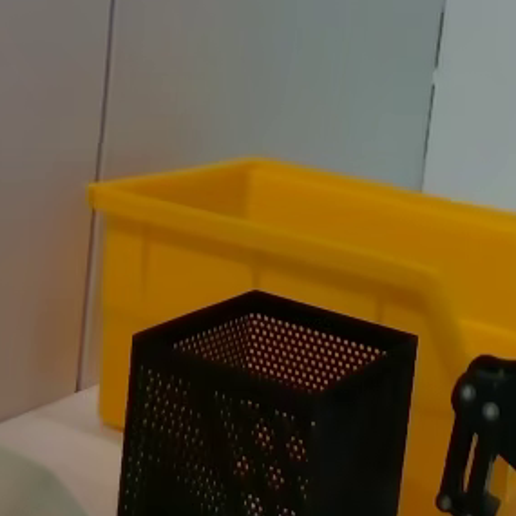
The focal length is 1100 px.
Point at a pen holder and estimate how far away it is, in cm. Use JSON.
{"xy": [268, 422], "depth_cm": 33.6}
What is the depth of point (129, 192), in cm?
52.4
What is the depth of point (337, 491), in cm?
35.2
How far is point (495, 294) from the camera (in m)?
0.566
